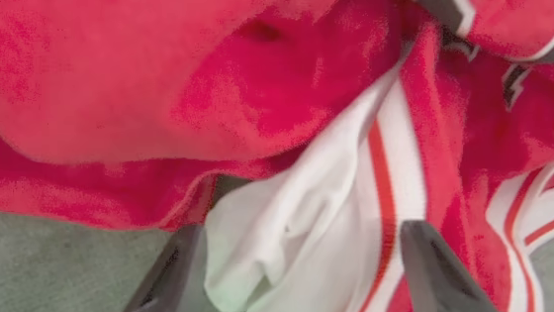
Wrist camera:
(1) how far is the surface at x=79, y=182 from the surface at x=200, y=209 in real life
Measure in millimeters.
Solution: 29 millimeters
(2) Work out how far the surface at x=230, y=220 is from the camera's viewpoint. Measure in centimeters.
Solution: 11.8 centimeters
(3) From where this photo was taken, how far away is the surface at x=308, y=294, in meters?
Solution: 0.110 meters
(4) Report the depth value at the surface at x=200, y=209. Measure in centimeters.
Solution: 12.5 centimeters
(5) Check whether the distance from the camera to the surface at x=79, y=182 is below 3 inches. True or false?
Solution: False
